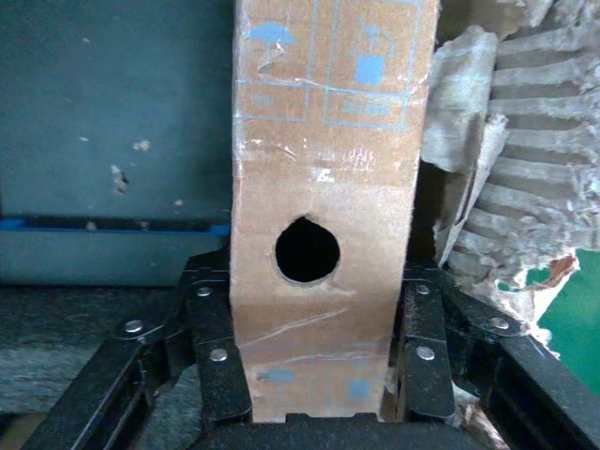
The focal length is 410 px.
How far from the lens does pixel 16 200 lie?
22.6cm

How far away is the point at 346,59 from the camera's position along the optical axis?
0.101 metres

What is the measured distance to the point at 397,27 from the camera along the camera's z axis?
101mm

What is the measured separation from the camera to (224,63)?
0.729ft

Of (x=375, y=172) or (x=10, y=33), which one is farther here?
(x=10, y=33)

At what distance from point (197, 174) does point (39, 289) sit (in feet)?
0.380

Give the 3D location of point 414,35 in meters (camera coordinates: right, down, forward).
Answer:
(0.028, -0.047, 0.102)

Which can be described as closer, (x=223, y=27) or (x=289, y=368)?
(x=289, y=368)

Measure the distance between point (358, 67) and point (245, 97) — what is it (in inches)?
1.14

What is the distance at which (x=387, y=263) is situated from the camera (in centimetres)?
11.5

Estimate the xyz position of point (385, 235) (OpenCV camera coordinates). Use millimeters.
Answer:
(23, 3, 113)

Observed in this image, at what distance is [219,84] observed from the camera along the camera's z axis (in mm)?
225

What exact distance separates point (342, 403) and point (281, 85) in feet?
0.306

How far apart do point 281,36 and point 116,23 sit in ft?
0.511

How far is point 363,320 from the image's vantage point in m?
0.118

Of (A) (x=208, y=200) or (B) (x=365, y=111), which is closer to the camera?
(B) (x=365, y=111)

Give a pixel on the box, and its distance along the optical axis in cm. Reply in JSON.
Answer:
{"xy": [322, 187], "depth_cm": 10.7}

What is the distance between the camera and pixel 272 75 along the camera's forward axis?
99 mm
